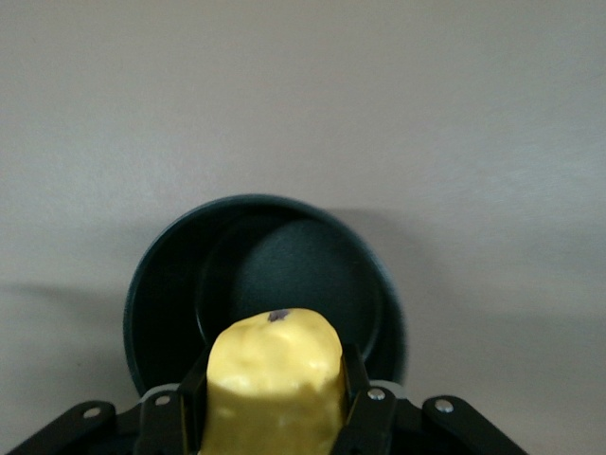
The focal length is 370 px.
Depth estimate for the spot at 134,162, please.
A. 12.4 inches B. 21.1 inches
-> A
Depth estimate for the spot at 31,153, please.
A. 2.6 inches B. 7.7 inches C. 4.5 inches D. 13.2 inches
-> D
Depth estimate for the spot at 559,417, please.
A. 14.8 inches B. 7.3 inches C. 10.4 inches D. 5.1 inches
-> C
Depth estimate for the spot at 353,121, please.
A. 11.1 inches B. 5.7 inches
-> A
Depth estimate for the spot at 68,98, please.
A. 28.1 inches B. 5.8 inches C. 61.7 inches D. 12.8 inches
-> D
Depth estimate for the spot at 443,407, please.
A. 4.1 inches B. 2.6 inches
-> A
